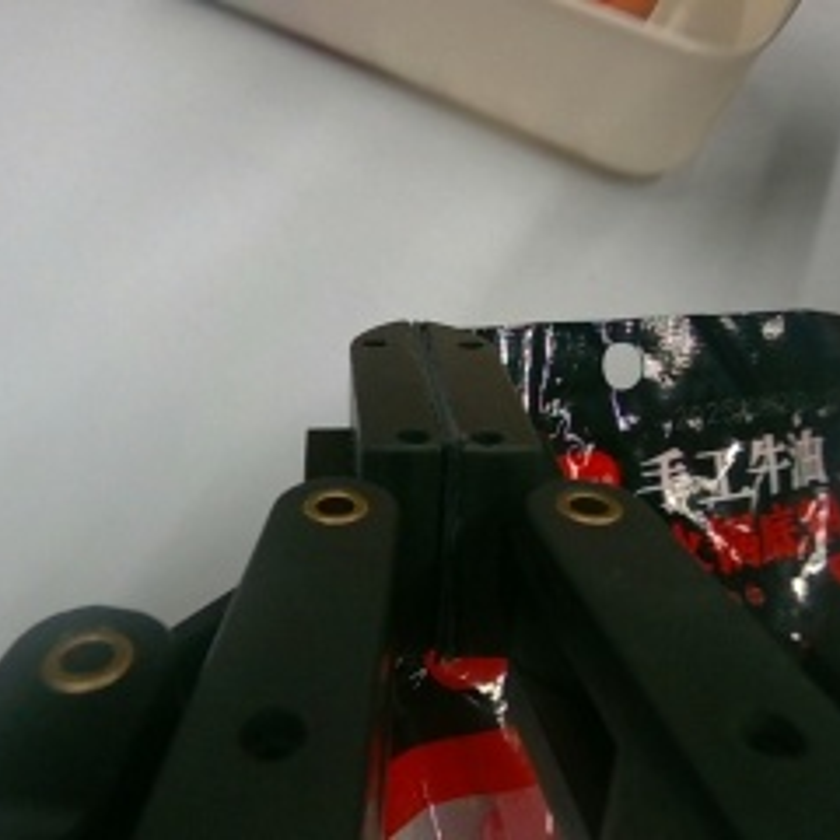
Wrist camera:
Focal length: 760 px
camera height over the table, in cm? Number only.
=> 15.3
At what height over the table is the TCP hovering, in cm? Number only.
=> 6.8
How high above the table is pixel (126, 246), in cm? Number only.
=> 0.0
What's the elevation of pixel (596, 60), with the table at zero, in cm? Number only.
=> 4.0
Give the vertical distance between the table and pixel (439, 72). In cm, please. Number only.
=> 1.5
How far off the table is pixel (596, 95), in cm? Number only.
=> 3.0
